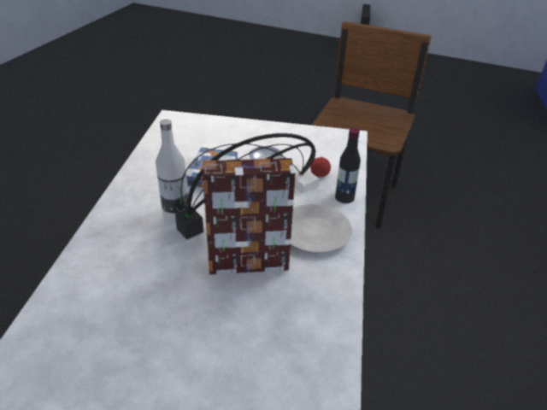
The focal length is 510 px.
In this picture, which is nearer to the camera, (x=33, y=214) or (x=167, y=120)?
(x=167, y=120)

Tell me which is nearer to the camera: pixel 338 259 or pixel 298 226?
pixel 338 259

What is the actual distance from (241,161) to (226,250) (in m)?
0.229

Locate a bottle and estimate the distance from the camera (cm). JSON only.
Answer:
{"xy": [349, 169], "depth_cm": 143.6}

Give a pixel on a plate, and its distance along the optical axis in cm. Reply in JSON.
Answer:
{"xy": [319, 228], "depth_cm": 141.2}

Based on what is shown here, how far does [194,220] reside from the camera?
134.4 cm

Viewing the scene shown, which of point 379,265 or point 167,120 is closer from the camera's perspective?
point 167,120

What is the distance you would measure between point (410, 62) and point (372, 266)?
0.983 meters

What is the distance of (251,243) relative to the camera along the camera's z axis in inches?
47.90

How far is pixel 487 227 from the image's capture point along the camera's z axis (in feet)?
8.482

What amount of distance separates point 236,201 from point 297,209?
14.12 inches

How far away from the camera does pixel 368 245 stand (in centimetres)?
245.3

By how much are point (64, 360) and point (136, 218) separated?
46.8cm

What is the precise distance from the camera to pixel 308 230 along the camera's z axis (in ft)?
4.610

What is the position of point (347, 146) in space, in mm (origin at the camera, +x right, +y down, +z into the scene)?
(206, -163, 1416)

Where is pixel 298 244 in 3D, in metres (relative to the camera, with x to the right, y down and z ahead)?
(0.066, 0.105, 1.343)

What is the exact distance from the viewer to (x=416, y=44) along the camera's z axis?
2358 millimetres

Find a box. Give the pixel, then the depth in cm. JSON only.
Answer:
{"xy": [249, 214], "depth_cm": 116.0}

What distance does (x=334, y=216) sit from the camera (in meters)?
1.442

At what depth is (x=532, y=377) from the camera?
1904 millimetres
